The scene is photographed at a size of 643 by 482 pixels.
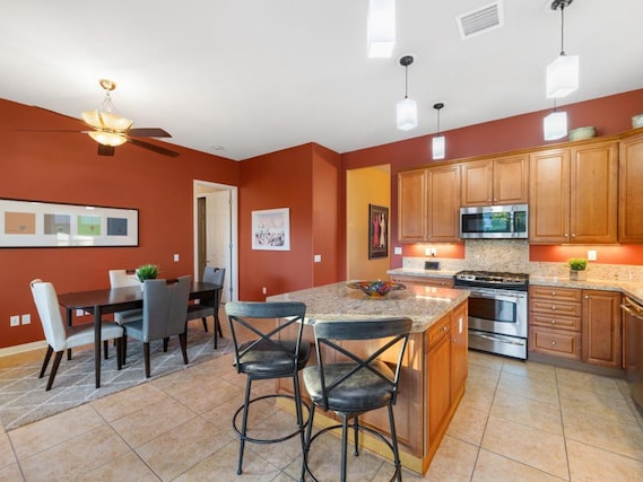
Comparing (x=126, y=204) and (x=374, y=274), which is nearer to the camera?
(x=126, y=204)

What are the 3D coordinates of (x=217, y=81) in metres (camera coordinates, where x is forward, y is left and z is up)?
(2.93, 1.03, 1.59)

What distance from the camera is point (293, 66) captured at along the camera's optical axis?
262 centimetres

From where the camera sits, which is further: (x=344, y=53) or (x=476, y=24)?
(x=344, y=53)

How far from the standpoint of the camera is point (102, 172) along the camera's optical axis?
4.03 m

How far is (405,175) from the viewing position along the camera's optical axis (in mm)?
4105

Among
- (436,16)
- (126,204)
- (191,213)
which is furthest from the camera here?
(191,213)

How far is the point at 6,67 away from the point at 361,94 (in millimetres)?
3288

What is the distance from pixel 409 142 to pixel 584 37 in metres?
2.34

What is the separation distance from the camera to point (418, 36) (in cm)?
220

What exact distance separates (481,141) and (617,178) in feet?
4.86

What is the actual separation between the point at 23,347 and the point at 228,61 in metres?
3.95

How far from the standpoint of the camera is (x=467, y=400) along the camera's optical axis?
2361 millimetres

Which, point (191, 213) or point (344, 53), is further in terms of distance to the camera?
point (191, 213)

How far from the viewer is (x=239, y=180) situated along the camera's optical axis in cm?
573

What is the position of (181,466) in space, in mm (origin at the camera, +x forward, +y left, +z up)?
(1727, 821, -1331)

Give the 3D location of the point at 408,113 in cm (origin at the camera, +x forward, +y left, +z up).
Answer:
(219, -67, 98)

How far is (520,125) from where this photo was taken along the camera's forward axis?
352 centimetres

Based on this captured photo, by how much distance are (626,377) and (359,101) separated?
3652 millimetres

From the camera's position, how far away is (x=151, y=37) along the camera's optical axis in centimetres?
230

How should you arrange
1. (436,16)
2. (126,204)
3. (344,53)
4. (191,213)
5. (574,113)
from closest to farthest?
(436,16)
(344,53)
(574,113)
(126,204)
(191,213)

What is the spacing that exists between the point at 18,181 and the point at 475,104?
532 centimetres

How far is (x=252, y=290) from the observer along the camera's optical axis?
5.47m
